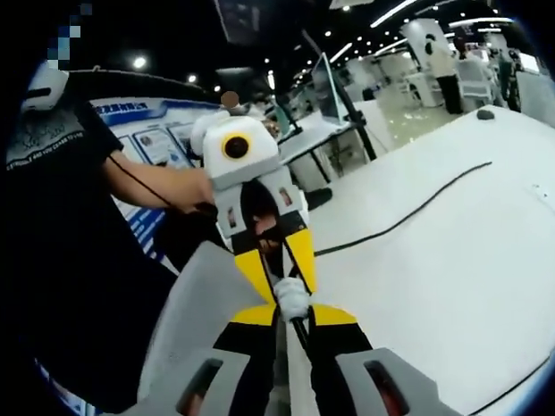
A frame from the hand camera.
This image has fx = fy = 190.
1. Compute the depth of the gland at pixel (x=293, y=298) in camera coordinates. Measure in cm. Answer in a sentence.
The gland at pixel (x=293, y=298) sits about 10.9 centimetres away.
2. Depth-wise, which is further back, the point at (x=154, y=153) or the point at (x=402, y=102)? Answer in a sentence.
The farther one is the point at (x=402, y=102).
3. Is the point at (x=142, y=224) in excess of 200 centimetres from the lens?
nope
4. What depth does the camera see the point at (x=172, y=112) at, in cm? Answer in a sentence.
It's about 220.5 centimetres away.
